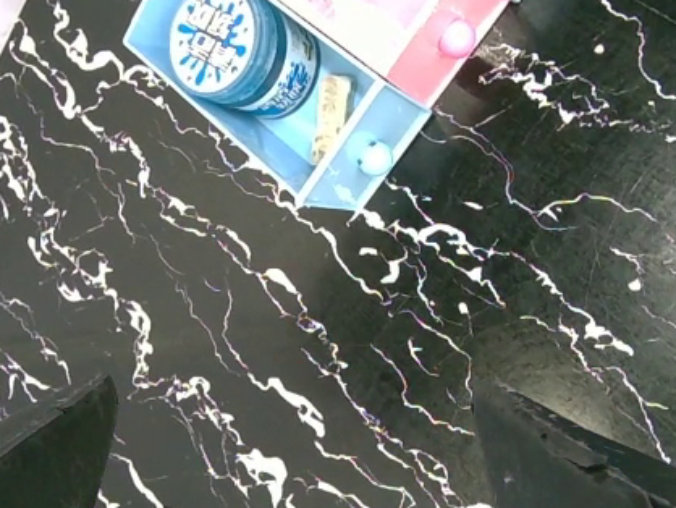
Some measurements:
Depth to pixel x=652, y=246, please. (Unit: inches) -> roughly 13.1 inches
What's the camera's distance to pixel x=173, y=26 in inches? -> roughly 14.6 inches
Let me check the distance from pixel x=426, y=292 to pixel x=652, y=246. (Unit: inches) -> roughly 4.8 inches
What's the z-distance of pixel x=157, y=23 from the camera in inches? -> roughly 15.7 inches
